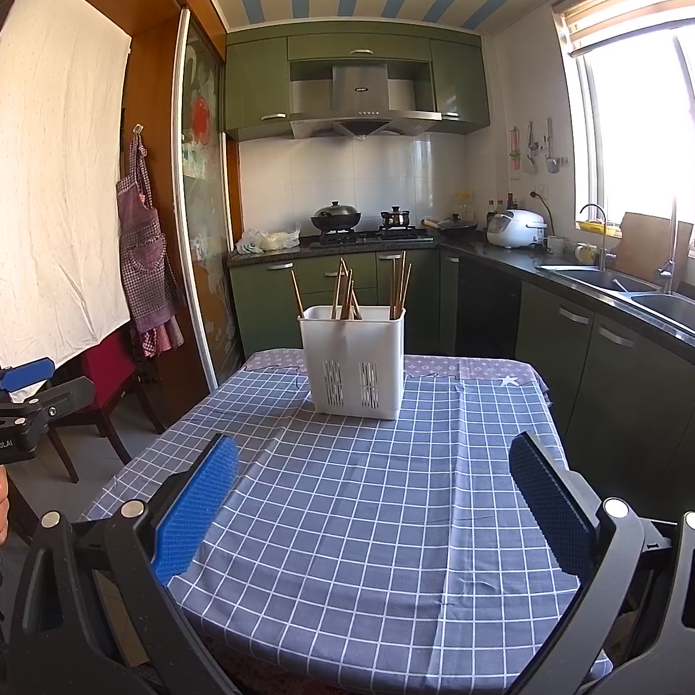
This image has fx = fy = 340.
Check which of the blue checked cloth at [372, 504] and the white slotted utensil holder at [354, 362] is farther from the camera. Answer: white slotted utensil holder
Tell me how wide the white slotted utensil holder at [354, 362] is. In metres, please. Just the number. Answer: 0.141
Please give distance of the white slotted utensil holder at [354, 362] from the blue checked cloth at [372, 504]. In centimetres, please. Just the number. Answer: 19.4
